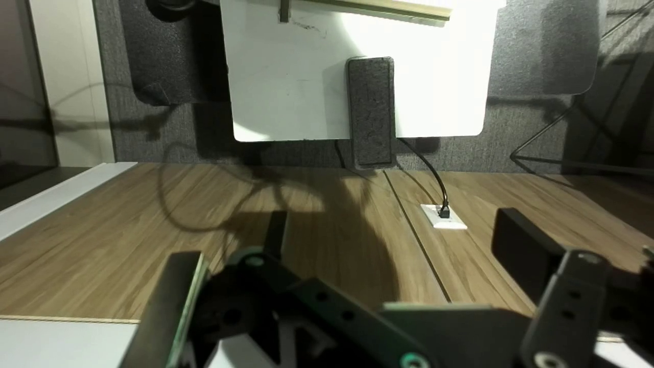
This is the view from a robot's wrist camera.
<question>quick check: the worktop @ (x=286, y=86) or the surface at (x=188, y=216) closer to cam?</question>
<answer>worktop @ (x=286, y=86)</answer>
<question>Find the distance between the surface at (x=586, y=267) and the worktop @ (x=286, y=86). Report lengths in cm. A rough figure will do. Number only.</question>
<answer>38</answer>
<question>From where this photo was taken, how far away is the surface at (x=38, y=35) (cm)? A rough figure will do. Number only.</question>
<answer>132</answer>
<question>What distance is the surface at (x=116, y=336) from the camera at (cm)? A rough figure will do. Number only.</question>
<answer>57</answer>
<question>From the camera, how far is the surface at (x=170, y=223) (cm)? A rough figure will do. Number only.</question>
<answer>95</answer>
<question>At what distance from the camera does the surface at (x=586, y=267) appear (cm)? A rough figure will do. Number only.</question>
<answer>11</answer>
